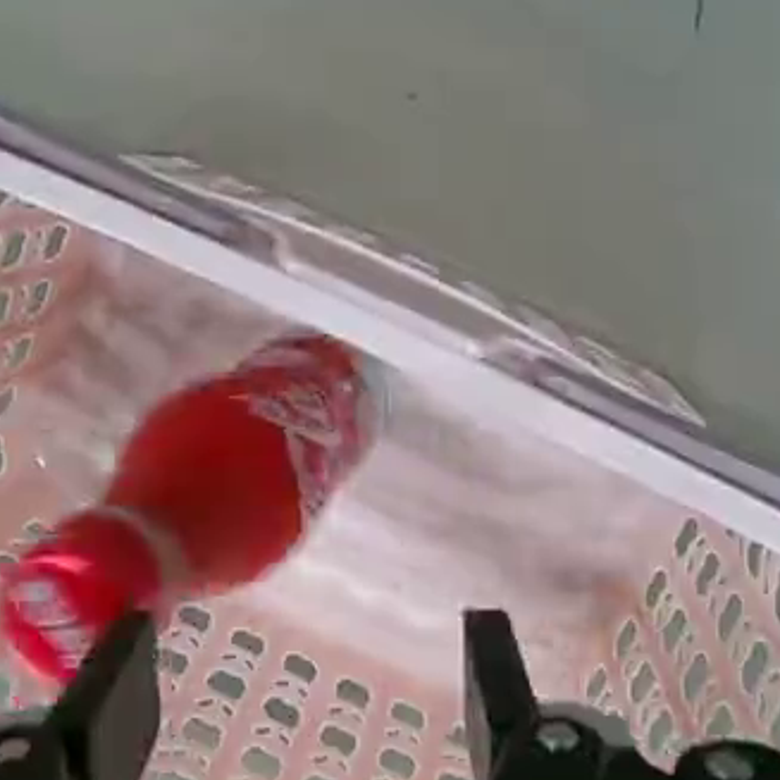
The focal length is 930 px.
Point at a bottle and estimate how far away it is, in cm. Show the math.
Location: (232, 463)
Edge pixels: (124, 446), (264, 569)
Span in pixels = √((264 - 124)² + (569 - 446)²) = 186 px
Real span ≈ 4.5 cm
Distance from the camera = focal length × real span / span in pixels = 930 × 4.5 / 186 = 22.5 cm
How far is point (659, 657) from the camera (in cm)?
30.8
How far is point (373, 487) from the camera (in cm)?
35.0
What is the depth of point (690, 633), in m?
0.297
